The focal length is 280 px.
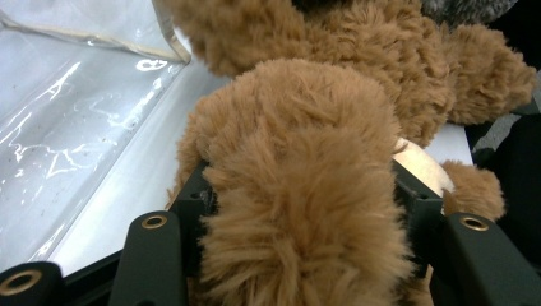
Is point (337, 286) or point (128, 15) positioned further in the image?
point (128, 15)

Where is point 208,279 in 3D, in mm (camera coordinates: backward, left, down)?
(-69, 16, 32)

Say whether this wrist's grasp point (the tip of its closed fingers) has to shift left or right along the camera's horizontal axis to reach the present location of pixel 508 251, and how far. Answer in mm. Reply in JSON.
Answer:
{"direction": "right", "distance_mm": 42}

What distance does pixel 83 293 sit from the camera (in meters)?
0.063

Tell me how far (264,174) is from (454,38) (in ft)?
0.655

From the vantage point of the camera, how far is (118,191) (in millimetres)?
190

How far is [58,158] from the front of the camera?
20.2cm

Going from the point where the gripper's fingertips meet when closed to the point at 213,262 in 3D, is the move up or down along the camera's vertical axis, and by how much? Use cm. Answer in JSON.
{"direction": "down", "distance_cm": 2.0}

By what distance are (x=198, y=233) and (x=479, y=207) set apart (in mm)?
129

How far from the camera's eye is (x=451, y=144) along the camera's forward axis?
22.4 cm

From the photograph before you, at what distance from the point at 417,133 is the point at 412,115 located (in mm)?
13

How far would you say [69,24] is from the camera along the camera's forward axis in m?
0.284

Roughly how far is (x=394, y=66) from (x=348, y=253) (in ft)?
0.451

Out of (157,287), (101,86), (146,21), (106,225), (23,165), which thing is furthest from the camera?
(146,21)

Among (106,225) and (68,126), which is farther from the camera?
(68,126)

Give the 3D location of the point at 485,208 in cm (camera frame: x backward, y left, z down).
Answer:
(-13.0, -10.1, 2.6)

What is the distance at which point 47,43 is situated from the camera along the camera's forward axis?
0.883ft

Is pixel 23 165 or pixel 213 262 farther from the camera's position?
pixel 23 165

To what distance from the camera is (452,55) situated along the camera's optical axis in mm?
196

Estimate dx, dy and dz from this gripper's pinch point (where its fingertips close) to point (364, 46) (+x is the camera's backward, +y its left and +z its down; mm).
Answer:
(-48, -45, -70)

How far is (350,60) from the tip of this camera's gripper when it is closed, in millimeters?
88

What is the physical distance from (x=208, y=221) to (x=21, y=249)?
0.556 ft

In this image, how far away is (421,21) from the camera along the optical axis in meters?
0.171

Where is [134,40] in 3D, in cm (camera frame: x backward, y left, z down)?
(-27.5, 13.6, -11.3)

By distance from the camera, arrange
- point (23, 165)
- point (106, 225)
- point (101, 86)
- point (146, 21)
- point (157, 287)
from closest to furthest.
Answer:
point (157, 287), point (106, 225), point (23, 165), point (101, 86), point (146, 21)

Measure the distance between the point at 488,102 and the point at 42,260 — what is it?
1.054ft

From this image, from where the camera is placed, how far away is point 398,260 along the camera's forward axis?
0.066 meters
